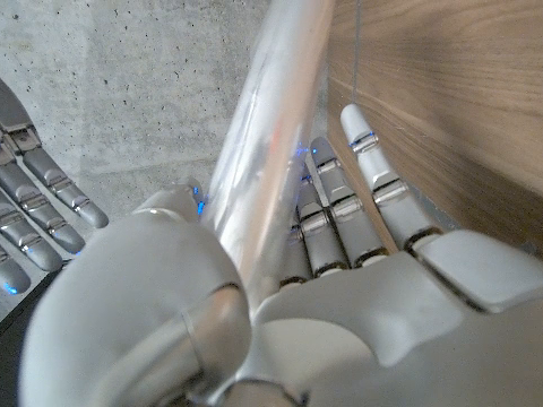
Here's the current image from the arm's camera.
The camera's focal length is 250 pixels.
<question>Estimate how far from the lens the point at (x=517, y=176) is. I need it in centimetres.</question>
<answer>18.5</answer>
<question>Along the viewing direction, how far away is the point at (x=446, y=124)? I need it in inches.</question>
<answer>10.3</answer>
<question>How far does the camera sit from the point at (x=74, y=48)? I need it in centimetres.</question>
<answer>65.4</answer>
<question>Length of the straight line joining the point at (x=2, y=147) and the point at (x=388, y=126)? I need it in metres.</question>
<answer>0.447</answer>
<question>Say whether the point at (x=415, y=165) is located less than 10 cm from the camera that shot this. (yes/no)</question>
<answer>No</answer>
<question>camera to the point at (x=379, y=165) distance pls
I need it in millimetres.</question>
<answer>117</answer>
